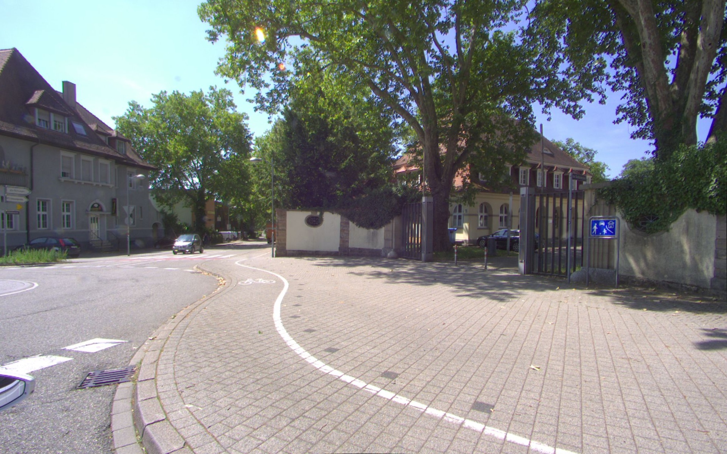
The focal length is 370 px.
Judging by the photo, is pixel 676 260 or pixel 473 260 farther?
pixel 473 260

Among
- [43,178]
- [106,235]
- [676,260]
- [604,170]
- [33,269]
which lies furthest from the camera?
[604,170]

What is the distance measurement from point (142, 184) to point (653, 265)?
44.6m

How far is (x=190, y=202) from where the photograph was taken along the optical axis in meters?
52.9

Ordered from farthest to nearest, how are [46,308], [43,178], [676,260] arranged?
[43,178], [676,260], [46,308]

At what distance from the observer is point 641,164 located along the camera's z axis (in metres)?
48.5

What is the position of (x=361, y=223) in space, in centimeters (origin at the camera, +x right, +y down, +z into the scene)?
(-16, -56, 2132)

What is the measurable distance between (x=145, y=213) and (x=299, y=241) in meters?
27.5

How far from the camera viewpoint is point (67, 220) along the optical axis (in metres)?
30.4

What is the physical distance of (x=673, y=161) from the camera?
9522 millimetres

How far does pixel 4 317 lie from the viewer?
6.35 metres

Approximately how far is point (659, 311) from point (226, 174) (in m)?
46.1

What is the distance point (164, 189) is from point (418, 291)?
146 feet

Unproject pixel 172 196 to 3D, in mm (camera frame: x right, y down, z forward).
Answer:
(-23246, -4394, 45179)

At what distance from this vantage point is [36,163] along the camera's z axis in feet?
90.3

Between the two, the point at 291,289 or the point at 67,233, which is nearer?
the point at 291,289

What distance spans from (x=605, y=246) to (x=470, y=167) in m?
13.6

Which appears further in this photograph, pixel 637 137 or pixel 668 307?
pixel 637 137

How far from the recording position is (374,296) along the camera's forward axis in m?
8.55

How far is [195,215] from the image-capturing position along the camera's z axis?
54306mm

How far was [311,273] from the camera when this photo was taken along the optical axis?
13.3 metres

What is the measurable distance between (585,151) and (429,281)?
45.0 metres

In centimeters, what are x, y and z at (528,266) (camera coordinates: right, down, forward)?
(588, 111, 1328)
